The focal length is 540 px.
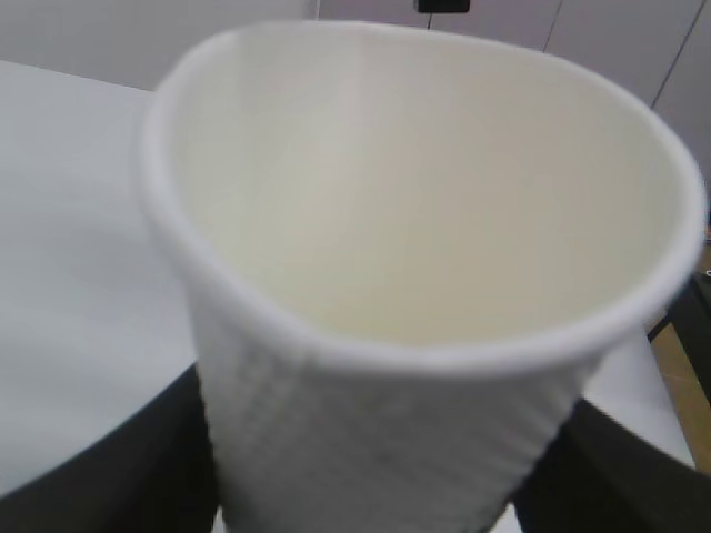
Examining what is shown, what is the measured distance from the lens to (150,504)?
7.4 centimetres

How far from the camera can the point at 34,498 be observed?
67 mm

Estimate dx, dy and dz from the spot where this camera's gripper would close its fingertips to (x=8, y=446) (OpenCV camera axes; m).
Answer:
(-0.138, 0.046, 0.094)

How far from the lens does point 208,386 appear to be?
0.327 ft

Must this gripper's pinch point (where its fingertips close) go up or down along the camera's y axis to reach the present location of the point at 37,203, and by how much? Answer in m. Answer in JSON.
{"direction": "up", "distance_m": 0.059}

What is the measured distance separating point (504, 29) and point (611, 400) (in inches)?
49.68

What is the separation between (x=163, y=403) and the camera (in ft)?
0.31

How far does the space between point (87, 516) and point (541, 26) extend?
1.49 m

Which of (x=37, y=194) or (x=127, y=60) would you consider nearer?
(x=37, y=194)

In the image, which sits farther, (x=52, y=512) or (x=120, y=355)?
(x=120, y=355)

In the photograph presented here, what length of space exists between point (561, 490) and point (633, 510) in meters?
0.02

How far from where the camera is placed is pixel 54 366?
24.7cm

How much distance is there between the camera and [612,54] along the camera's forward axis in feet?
4.48

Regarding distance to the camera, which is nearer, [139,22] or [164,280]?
[164,280]

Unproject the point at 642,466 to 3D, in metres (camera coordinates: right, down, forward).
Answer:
(0.039, 0.030, 0.076)

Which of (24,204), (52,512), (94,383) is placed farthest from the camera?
(24,204)

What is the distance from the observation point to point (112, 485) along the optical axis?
0.231ft

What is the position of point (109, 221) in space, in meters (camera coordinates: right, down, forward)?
(-0.149, -0.016, 0.333)

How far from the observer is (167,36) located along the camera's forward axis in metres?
0.52

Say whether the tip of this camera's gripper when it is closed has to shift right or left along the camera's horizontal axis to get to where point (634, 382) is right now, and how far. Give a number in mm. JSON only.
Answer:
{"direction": "right", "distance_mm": 149}

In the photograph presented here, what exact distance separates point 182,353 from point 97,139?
0.22 metres

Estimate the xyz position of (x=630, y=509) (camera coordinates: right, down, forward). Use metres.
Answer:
(0.033, 0.031, 0.066)

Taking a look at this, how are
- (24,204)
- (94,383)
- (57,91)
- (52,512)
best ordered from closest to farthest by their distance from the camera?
(52,512) → (94,383) → (24,204) → (57,91)

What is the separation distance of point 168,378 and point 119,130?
0.797ft

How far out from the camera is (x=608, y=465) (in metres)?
0.08

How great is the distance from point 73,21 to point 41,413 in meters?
0.42

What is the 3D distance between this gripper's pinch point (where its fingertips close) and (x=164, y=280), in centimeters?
21.1
